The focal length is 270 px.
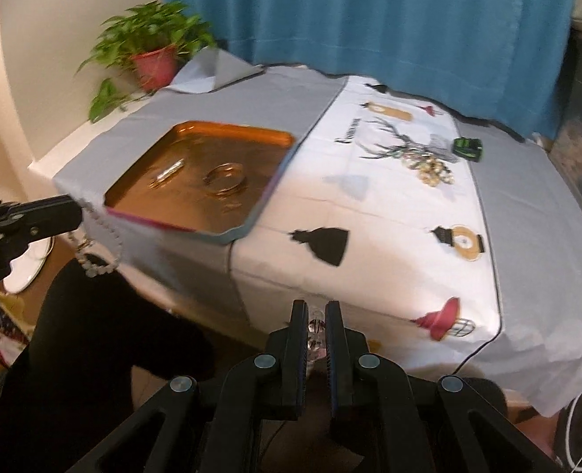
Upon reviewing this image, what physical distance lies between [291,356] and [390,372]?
31 mm

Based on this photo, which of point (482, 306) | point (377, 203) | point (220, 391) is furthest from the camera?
point (377, 203)

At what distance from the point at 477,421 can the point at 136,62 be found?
0.918 meters

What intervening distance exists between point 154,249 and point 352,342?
0.346m

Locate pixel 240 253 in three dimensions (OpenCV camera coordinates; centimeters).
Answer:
(-5.6, 1.8, 29.7)

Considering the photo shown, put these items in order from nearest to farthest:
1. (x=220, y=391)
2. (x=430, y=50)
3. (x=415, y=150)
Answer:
(x=220, y=391) → (x=415, y=150) → (x=430, y=50)

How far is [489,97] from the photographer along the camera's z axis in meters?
0.491

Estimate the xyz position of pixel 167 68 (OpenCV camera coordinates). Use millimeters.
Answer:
(-372, -484, 622)

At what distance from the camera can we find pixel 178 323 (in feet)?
1.774

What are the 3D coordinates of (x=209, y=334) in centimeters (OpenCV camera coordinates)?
(-23.7, 27.7, 71.8)

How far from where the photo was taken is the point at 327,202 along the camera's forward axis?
1.145 ft

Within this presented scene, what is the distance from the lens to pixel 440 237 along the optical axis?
1.017 ft

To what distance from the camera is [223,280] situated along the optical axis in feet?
1.082

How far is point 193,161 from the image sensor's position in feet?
1.368

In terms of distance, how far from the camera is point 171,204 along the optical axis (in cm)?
35.0

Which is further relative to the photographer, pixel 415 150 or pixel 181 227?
pixel 415 150

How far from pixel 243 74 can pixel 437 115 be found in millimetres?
557

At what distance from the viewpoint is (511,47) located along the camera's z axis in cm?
37.0

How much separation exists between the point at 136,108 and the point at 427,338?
83.6cm

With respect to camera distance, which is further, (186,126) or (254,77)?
(254,77)

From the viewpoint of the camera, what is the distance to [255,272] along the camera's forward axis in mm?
296

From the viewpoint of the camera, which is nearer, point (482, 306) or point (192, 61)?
point (482, 306)

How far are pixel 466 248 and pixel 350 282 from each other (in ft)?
0.559
